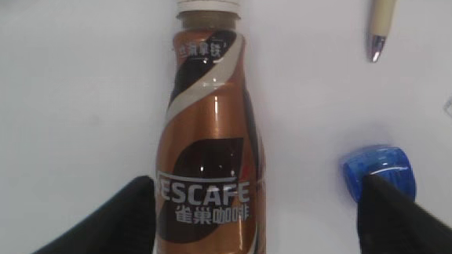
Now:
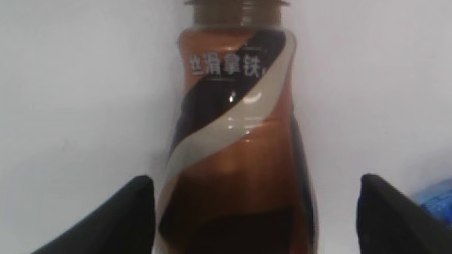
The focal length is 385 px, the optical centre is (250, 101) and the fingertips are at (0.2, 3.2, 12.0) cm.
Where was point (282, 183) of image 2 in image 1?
[236, 122]
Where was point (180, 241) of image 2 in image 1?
[172, 159]
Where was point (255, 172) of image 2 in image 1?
[219, 114]
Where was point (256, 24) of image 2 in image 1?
[219, 27]
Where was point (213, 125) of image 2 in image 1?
[193, 86]
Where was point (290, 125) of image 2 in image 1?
[242, 89]
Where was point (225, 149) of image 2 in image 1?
[200, 100]
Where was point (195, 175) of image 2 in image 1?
[182, 118]
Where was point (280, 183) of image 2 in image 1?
[235, 122]
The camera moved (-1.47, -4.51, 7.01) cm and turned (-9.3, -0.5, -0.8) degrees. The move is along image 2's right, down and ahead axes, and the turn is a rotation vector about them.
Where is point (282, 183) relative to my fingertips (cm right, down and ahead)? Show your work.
Same point in image 1: (236, 122)
Lens distortion: small
With the camera's turn undone = (236, 122) rotated by (9.3, 0.5, 0.8) degrees = (239, 59)
Disparity in y = 59 - 183 = -124 px
Pixels from centre = 59 - 101 = -42 px
Depth = (focal length × move down - pixels from centre × move ahead) / disparity = (385 × (-4.51) - (-42) × 7.01) / (-124) = (-1736.35 - (-294.42)) / (-124) = -1441.93 / (-124) = 11.6 cm
Right of the camera = (x - centre x) × depth / focal length = (282 - 250) × 11.6 / 385 = 1.0 cm
Down from the camera = (y - centre y) × depth / focal length = (183 - 101) × 11.6 / 385 = 2.5 cm
From the fingertips = (right, down, depth) - fingertips = (1.0, 2.5, 11.6) - (0.2, 3.2, 12.0) = (0.8, -0.7, -0.4) cm
Is that point where the fingertips would close? yes
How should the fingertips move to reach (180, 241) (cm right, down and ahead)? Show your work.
Same point in image 1: (172, 159)
Lens distortion: small
With the camera's turn undone = (172, 159) rotated by (9.3, 0.5, 0.8) degrees = (176, 95)
Disparity in y = 95 - 241 = -146 px
Pixels from centre = 95 - 101 = -6 px
Depth = (focal length × move down - pixels from centre × move ahead) / disparity = (385 × (-4.51) - (-6) × 7.01) / (-146) = (-1736.35 - (-42.06)) / (-146) = -1694.29 / (-146) = 11.6 cm
Right of the camera = (x - centre x) × depth / focal length = (180 - 250) × 11.6 / 385 = -2.1 cm
Down from the camera = (y - centre y) × depth / focal length = (241 - 101) × 11.6 / 385 = 4.2 cm
From the fingertips = (right, down, depth) - fingertips = (-2.1, 4.2, 11.6) - (0.2, 3.2, 12.0) = (-2.3, 1.0, -0.4) cm
Is that point where the fingertips would close? maybe
